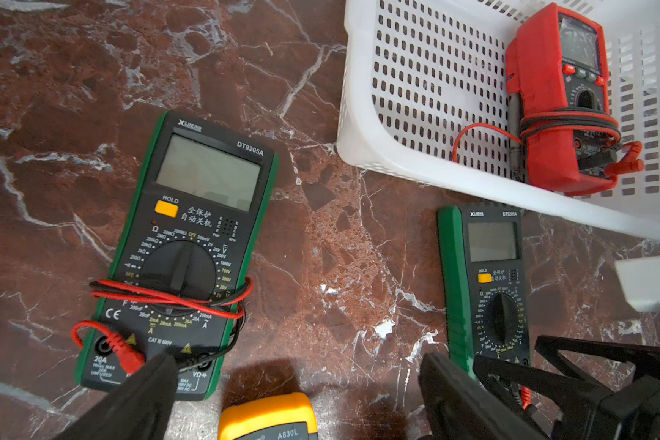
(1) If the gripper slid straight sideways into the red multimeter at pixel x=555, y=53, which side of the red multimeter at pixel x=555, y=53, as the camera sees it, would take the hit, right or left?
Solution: left
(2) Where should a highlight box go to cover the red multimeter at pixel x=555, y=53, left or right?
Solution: right
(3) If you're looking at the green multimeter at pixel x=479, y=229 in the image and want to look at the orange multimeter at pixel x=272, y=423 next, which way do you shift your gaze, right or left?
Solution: left
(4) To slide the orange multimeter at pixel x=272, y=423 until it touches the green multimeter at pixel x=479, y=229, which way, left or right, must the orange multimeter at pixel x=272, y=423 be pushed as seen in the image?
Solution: right
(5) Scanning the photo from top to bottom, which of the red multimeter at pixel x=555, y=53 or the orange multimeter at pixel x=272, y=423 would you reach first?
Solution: the red multimeter
